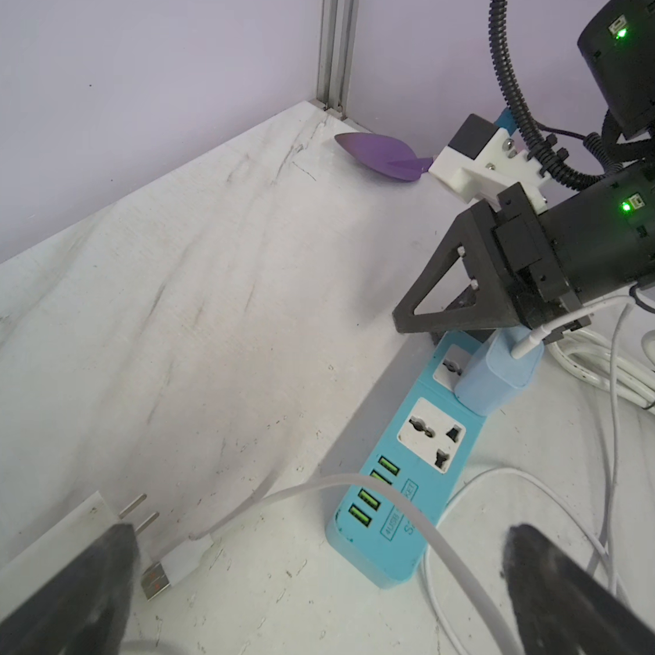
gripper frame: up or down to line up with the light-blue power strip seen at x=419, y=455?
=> Down
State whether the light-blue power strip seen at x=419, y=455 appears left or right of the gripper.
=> Right
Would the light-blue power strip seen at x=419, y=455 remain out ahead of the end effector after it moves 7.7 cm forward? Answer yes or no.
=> Yes
